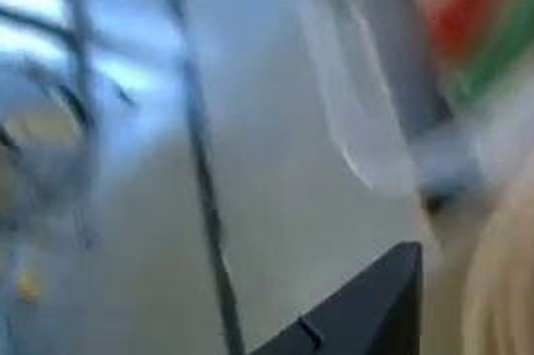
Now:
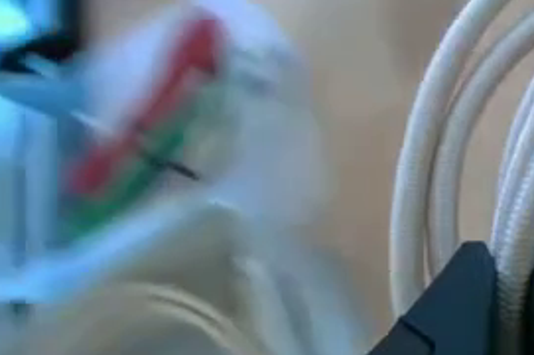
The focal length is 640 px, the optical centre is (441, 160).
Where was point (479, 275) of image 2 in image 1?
on the gripper
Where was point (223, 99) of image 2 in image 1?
out of view
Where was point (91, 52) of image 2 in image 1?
out of view
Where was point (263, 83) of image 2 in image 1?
out of view
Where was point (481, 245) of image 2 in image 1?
on the gripper
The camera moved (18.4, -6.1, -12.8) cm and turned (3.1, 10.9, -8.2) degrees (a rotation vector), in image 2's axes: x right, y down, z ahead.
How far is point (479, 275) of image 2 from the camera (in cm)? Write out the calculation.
Match in image 1: it moves with the camera, so can't triangulate
Estimated depth ≈ 9.1 cm
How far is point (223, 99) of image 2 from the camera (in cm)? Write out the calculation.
Match in image 1: out of view, so can't triangulate
Estimated depth ≈ 37.5 cm
